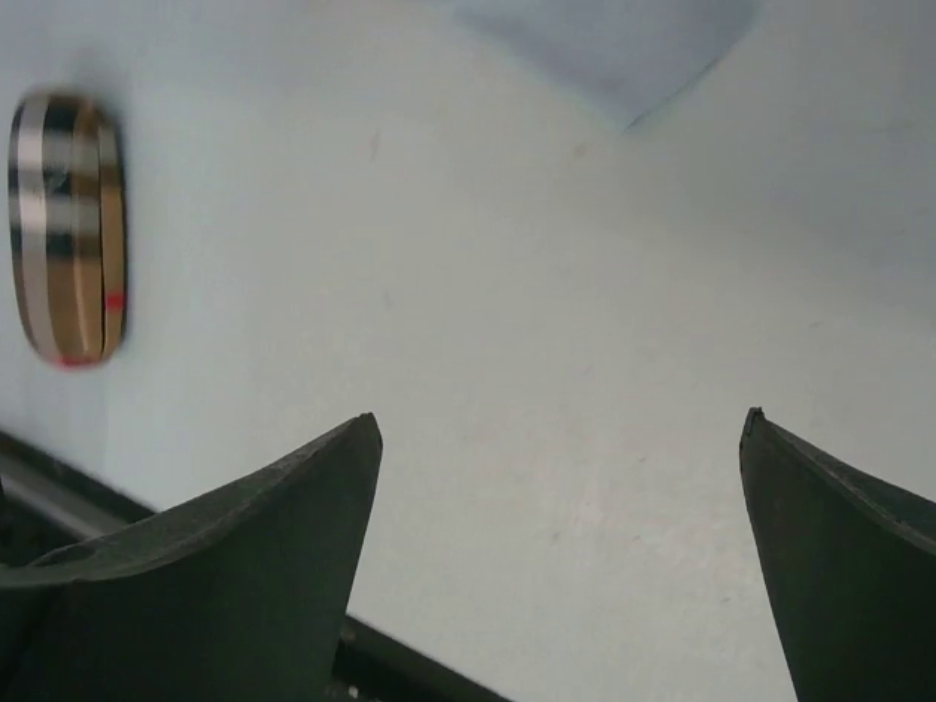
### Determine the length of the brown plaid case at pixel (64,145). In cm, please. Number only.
15.2

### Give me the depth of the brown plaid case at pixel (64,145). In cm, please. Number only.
34.7

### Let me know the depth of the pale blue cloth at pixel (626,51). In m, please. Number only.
0.243

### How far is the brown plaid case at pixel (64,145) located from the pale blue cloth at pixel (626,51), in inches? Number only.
12.4

